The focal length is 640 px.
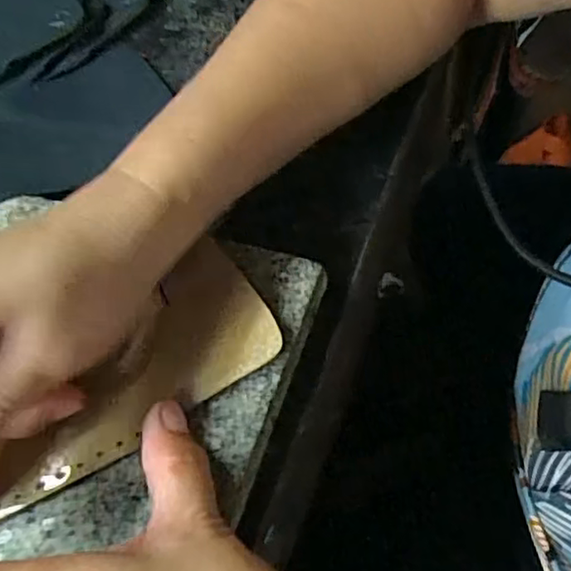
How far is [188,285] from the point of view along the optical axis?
0.280 m

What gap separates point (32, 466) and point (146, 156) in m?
0.122

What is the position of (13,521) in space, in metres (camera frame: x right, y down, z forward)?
(-0.095, 0.084, 0.249)

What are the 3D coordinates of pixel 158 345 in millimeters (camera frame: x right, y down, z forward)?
(-50, 23, 270)

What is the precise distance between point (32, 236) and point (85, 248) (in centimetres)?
1.6

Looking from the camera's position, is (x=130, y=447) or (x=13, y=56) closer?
(x=130, y=447)

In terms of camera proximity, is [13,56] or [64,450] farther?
[13,56]

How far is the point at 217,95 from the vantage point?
0.826 feet

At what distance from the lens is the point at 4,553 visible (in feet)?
0.802

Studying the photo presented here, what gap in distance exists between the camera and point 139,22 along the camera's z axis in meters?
0.393

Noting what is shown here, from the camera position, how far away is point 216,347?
26.5 centimetres

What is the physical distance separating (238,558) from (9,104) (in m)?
0.280

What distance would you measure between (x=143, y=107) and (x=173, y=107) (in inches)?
4.11

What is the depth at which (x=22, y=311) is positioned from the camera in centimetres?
21.2

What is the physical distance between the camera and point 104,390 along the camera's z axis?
262 millimetres

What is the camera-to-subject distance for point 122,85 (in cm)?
37.0

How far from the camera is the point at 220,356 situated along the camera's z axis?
26.2 cm

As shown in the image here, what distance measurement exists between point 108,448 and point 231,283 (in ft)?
0.259

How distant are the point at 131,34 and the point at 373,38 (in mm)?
182

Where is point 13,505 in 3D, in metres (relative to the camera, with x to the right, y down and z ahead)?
(-0.095, 0.078, 0.250)
